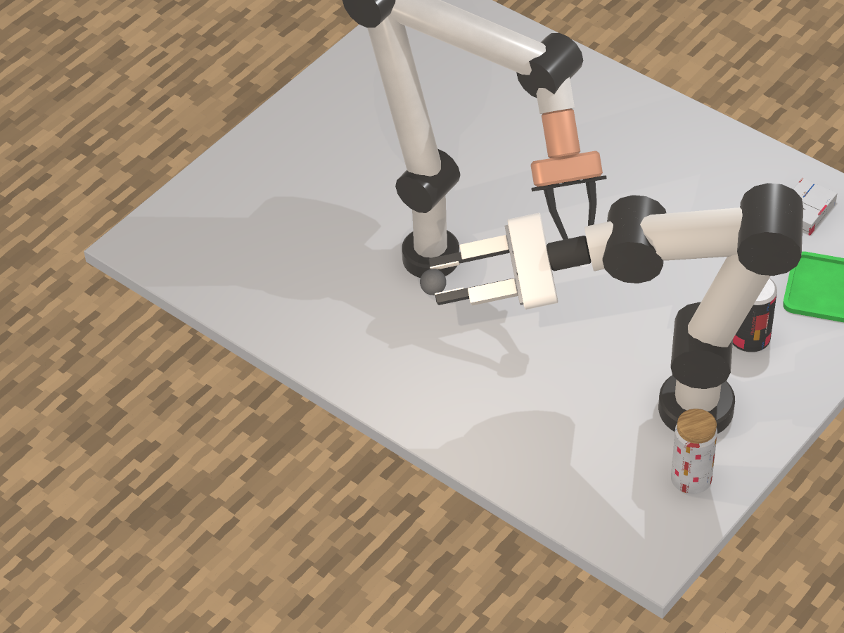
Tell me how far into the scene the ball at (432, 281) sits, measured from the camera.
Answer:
Estimated at 3.28 meters.
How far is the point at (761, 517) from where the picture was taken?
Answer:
It's roughly 4.22 meters from the lens.
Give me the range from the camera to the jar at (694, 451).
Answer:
Somewhere near 3.24 meters.
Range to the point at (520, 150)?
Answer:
Looks like 3.84 meters.
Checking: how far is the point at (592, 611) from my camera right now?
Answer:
4.09 meters or so.
